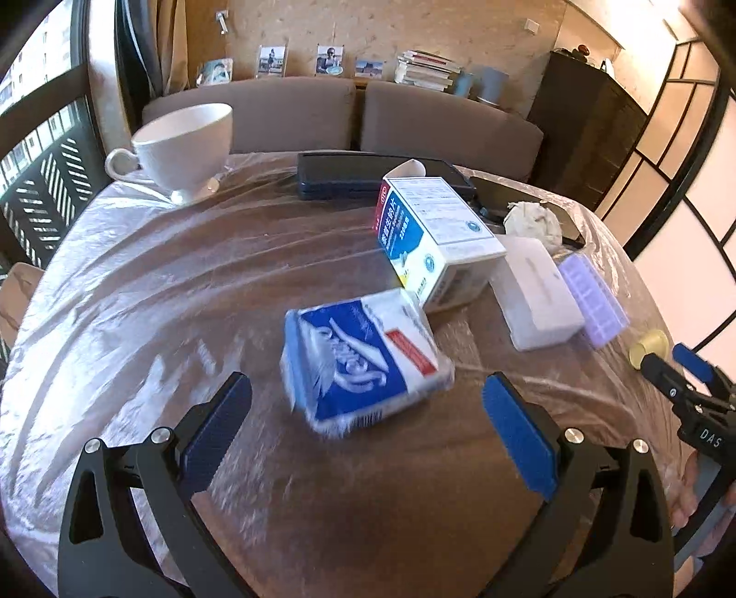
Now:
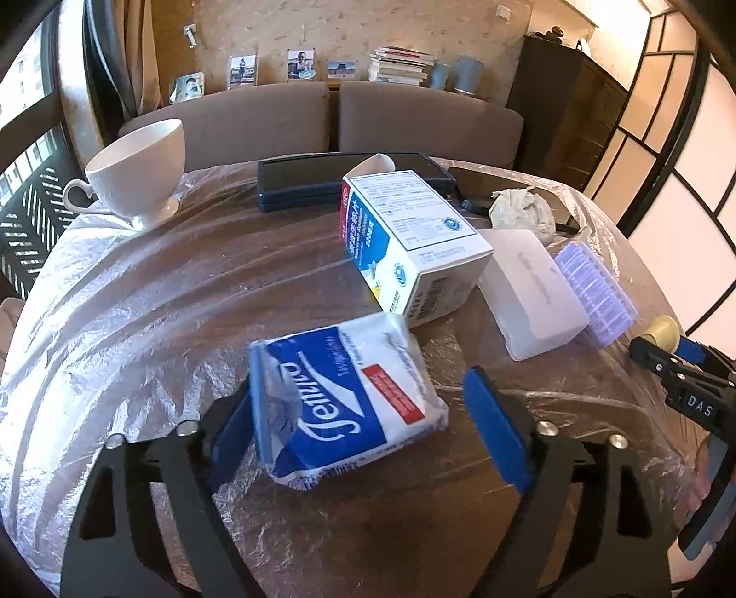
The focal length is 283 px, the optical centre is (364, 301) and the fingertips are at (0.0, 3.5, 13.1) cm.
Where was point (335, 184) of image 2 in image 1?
[371, 182]
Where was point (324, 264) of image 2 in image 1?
[358, 251]
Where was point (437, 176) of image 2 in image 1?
[460, 184]
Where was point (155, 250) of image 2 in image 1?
[197, 223]
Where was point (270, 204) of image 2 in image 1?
[310, 192]
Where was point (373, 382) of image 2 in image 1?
[394, 343]
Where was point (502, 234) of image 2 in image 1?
[514, 240]
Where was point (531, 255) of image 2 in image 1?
[538, 261]
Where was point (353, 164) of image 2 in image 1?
[390, 166]
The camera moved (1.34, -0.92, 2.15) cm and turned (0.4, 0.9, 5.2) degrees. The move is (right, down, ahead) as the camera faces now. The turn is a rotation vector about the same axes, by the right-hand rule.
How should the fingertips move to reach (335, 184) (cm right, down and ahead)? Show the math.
Same point in image 1: (371, 182)
Lens distortion: too large to triangulate
Depth ≈ 18.4 cm
Right of the camera ≈ -2.0 cm
Down from the camera ≈ -8.1 cm
Offset = (right, down, depth) − fingertips = (-2.0, -8.1, 18.4) − (0.0, 3.5, 13.1) = (-2.0, -11.6, 5.3) cm
If I closed now, would that point be between the fingertips? no
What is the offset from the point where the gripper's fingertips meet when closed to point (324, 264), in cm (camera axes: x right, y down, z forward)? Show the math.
Same point in image 1: (358, 251)
Lens distortion: small
Corrected for the turn = (358, 251) rotated by (-0.4, -0.9, -5.2) degrees = (349, 254)
Parallax in x = 349 − 324 = 25 px
Pixels from centre = 349 − 364 = -15 px
Depth = (focal length × move right − pixels from centre × move ahead) ÷ parallax = (283 × 1.34 − (-15) × 2.15) ÷ 25 = (379.22 − (-32.25)) ÷ 25 = 411.47 ÷ 25 = 16.5 cm
Right of the camera = (x − centre x) × depth ÷ focal length = (324 − 364) × 16.5 ÷ 283 = -2.3 cm
Down from the camera = (y − centre y) × depth ÷ focal length = (264 − 301) × 16.5 ÷ 283 = -2.2 cm
Offset = (right, down, depth) − fingertips = (-2.3, -2.2, 16.5) − (0.0, 3.5, 13.1) = (-2.3, -5.7, 3.4) cm
If I closed now, would that point be between the fingertips? no
